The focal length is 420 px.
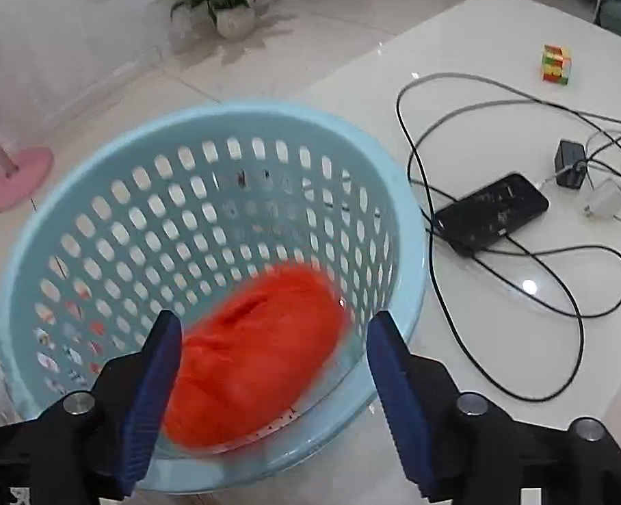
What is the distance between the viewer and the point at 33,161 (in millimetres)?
1426

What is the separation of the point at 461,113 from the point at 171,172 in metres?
0.52

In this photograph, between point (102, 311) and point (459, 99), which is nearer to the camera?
point (102, 311)

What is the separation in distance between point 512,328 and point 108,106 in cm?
178.1

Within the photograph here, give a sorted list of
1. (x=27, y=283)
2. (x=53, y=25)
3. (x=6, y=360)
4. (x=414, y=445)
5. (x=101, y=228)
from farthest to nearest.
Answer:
(x=53, y=25), (x=101, y=228), (x=27, y=283), (x=6, y=360), (x=414, y=445)

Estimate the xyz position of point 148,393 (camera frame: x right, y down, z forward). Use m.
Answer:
(-0.037, 0.033, 0.089)

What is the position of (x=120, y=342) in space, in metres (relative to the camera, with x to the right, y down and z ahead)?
(-0.162, 0.080, 0.331)

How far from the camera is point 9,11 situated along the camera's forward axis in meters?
1.15

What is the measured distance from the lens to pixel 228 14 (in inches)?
63.80

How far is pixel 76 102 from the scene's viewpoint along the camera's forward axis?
1607 mm

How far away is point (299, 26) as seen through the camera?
1776 mm

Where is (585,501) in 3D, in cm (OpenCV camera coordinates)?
(5.1, 4.6, 5.4)

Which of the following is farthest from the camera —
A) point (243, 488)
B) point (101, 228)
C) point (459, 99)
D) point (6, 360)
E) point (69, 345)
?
point (459, 99)

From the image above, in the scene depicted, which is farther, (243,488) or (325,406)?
(243,488)

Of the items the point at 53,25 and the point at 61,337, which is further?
the point at 53,25

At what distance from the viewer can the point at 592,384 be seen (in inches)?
14.49

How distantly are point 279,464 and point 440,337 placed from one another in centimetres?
32.3

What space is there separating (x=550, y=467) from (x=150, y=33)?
2.07 metres

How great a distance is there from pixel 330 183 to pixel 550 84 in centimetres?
64.2

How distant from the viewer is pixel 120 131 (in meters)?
1.48

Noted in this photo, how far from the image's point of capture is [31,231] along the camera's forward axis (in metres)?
0.25

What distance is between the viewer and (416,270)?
7.68 inches

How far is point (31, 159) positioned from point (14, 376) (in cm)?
167.0
